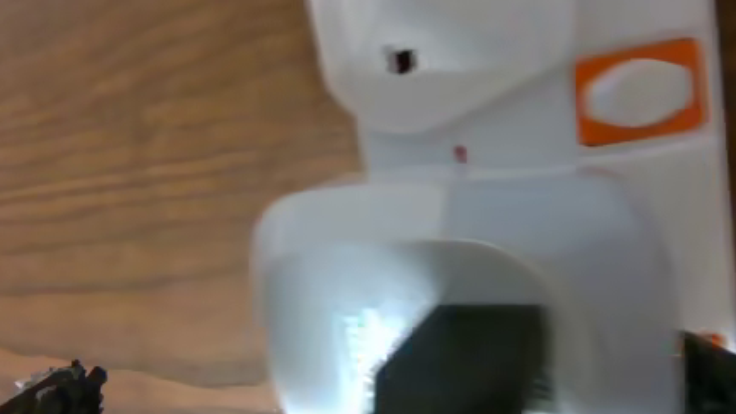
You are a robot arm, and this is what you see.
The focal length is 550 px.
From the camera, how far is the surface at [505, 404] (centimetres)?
6.1 centimetres
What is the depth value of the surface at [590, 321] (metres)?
0.075 metres
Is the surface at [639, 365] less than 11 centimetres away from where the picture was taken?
yep
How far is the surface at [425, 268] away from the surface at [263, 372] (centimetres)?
11.1 centimetres
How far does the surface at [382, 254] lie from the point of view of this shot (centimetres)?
8.5 centimetres
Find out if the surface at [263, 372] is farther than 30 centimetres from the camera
nope
